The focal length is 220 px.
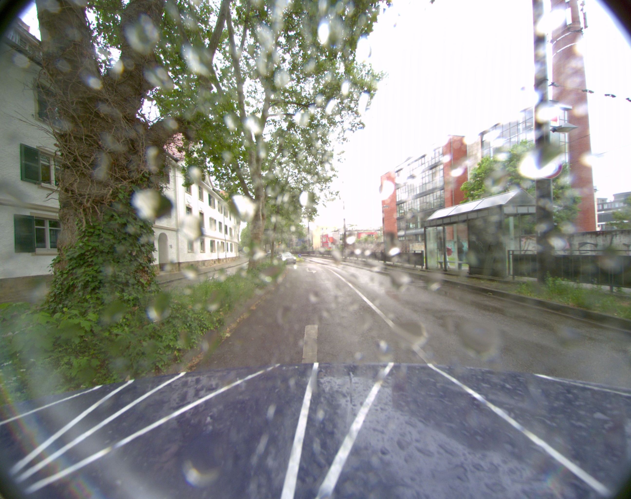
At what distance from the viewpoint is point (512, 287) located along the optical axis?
23.8 ft

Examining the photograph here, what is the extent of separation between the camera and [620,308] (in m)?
4.76

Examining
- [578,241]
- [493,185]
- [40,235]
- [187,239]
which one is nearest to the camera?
[40,235]

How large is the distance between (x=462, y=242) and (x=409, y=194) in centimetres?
3511

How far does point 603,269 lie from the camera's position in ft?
17.5

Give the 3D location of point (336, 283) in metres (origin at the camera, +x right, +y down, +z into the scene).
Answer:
(0.90, 1.50, 10.37)

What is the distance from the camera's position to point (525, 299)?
5882mm

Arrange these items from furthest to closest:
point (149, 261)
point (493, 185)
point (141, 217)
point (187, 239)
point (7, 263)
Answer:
1. point (493, 185)
2. point (187, 239)
3. point (7, 263)
4. point (149, 261)
5. point (141, 217)

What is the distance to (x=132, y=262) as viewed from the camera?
127 inches

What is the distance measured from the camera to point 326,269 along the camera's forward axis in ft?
59.5

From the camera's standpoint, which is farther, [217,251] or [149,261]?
[217,251]

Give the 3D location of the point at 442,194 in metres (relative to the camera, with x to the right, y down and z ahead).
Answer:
(21.40, -9.73, 37.64)

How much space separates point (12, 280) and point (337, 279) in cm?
1341

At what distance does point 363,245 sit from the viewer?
4654 cm

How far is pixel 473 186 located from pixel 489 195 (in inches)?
115

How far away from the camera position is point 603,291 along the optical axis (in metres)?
5.30

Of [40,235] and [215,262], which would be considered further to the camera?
[215,262]

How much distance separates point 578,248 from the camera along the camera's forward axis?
1257 centimetres

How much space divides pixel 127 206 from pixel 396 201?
4803cm

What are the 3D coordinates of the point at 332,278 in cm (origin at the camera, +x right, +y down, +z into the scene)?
(89, 148, 1234)

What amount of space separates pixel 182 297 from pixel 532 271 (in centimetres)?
1063

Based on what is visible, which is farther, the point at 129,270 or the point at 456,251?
the point at 456,251

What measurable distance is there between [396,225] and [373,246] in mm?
8434
